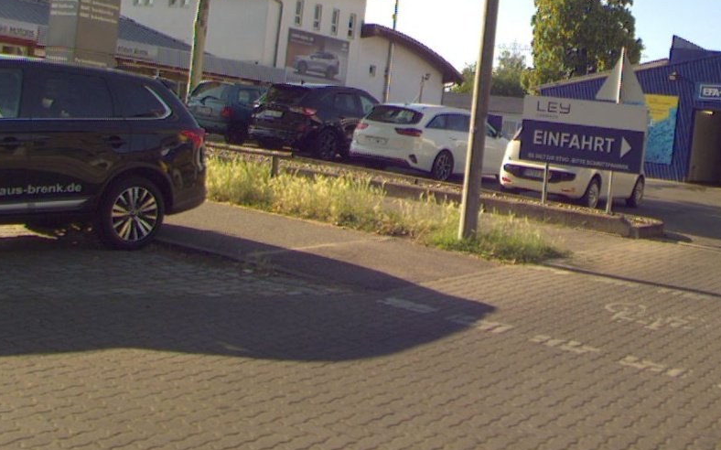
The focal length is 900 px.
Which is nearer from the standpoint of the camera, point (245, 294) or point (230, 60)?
point (245, 294)

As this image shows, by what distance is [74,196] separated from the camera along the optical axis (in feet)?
27.4

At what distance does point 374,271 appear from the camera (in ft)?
28.2

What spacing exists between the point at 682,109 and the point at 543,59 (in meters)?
42.1

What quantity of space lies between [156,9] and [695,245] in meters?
45.2

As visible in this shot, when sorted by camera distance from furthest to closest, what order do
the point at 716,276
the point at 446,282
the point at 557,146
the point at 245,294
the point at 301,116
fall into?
the point at 301,116, the point at 557,146, the point at 716,276, the point at 446,282, the point at 245,294

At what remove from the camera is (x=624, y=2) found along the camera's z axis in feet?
224

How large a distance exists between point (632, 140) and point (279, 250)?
644 centimetres

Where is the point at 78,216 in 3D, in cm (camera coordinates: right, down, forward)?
(-247, -9, 840)

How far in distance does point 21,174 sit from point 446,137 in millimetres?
10696

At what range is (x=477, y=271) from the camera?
30.1ft

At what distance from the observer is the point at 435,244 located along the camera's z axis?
1028 centimetres

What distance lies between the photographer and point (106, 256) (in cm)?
859

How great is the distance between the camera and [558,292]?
8.31 m

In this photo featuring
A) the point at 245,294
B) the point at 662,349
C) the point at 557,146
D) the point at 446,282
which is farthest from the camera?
the point at 557,146

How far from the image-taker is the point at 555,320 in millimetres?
7190

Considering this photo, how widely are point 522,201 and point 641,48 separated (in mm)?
60891

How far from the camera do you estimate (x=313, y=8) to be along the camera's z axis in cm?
5009

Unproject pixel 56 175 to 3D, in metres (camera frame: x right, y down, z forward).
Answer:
(-2.62, -0.43, 8.24)

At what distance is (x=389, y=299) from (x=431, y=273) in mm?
1315

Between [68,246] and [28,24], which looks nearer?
[68,246]

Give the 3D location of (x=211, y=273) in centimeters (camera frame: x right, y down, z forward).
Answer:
(-129, 41, 827)

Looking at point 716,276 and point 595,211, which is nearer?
point 716,276
